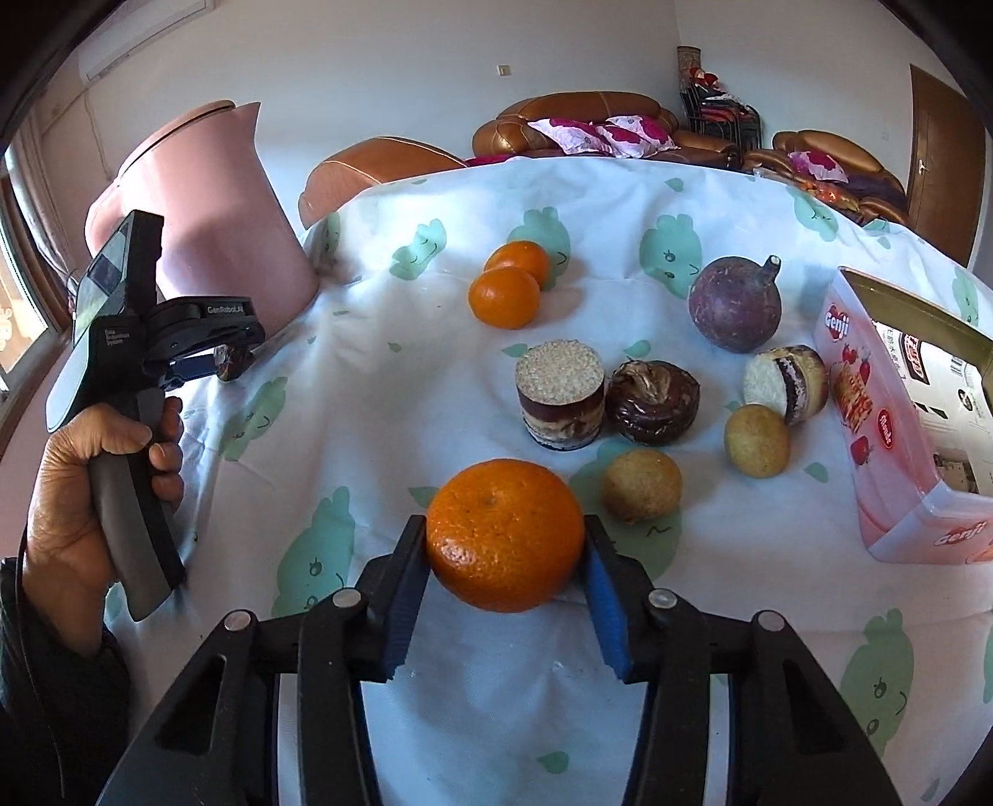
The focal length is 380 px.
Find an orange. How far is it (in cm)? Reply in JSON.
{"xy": [504, 527], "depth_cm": 9.4}
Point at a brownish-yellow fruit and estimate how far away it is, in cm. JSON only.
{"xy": [756, 438], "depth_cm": 11.5}
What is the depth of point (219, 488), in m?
0.160
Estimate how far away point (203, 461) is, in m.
0.175
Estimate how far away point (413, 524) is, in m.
0.107
